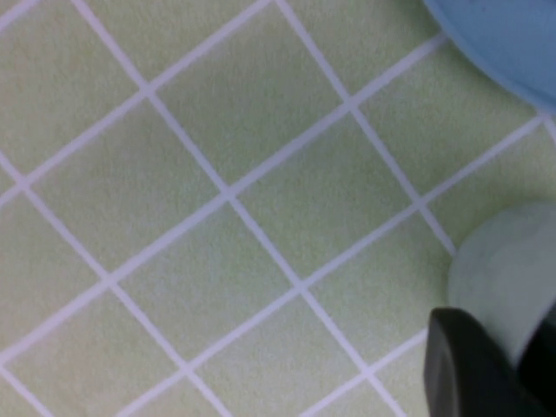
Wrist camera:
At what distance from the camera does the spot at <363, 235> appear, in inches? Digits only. 6.7
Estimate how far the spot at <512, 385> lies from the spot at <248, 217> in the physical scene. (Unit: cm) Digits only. 10.0
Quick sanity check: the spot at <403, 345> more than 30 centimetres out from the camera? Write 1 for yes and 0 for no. 0
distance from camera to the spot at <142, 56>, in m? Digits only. 0.159
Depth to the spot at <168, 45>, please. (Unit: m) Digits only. 0.159
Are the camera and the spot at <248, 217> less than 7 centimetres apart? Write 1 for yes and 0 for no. 0
